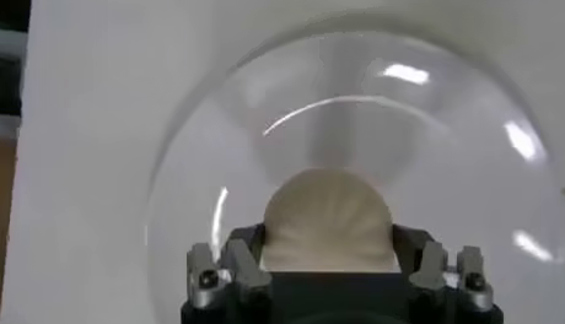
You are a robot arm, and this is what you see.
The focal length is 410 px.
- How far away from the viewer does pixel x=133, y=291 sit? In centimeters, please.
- About 31.9 cm
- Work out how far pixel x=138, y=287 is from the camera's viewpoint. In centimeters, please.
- About 31.8 cm
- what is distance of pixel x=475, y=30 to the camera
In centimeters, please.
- About 31.6 cm
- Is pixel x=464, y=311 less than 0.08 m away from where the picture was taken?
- No
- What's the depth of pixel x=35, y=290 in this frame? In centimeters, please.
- About 31.8 cm
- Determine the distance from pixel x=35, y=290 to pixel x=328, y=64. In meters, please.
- About 0.275 m
